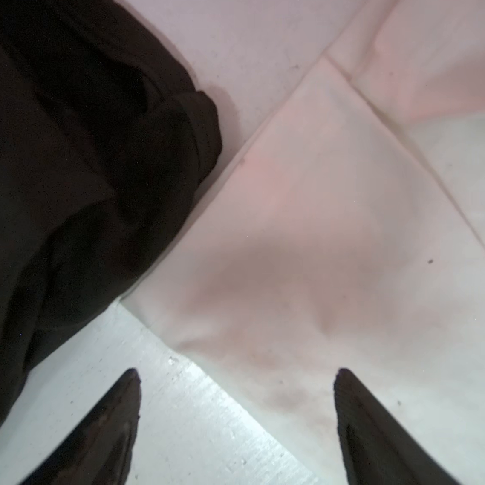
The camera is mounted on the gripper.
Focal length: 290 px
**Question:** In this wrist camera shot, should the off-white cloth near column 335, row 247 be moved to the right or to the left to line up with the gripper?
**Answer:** Left.

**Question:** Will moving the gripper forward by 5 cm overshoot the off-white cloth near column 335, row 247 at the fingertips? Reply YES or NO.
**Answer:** YES.

